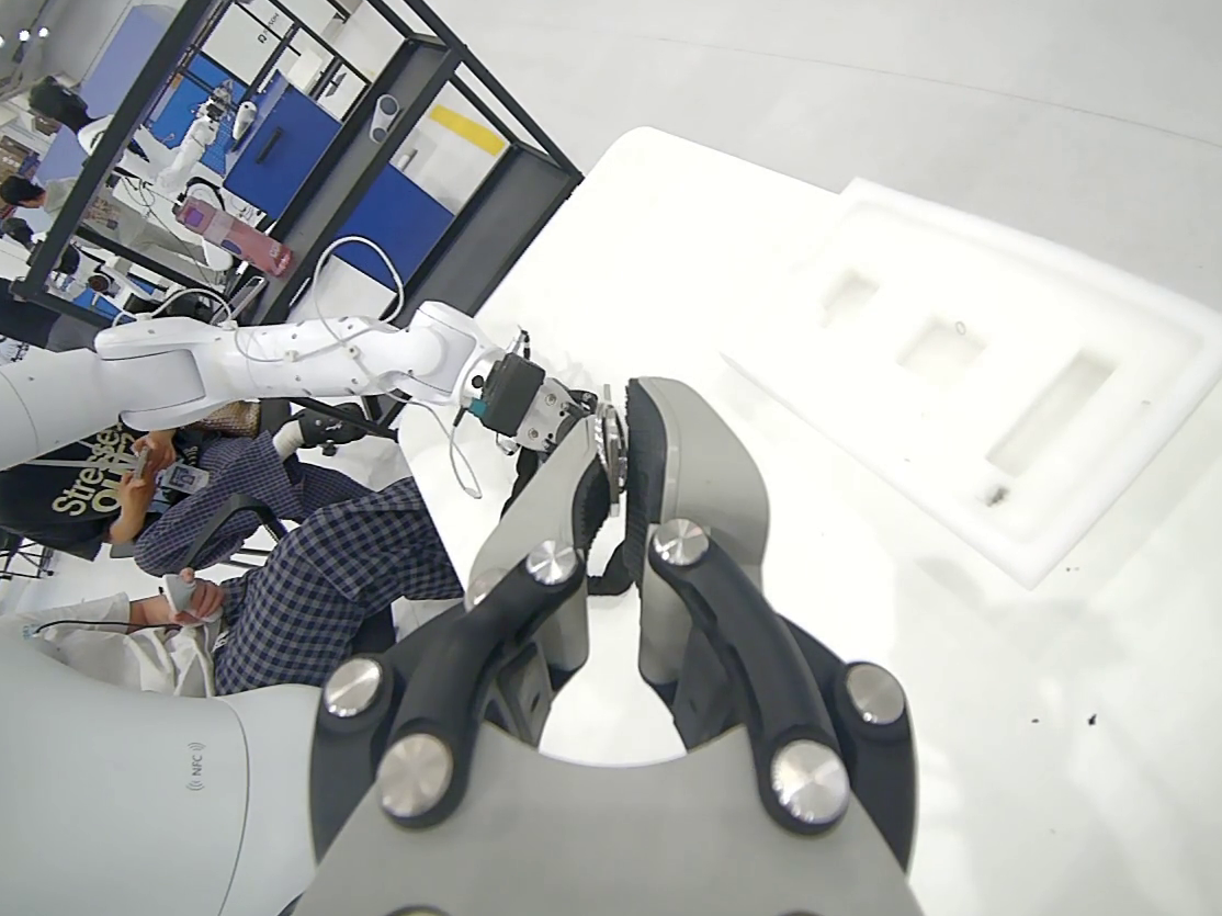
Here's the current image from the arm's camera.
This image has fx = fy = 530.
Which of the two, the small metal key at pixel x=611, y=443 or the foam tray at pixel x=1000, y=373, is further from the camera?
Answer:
The foam tray.
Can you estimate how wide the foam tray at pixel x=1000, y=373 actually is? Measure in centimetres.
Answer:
20.7 cm.
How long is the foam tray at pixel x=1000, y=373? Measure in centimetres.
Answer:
29.7 cm.
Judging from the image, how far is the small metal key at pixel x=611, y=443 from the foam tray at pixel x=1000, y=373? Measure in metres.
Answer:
0.364 m.
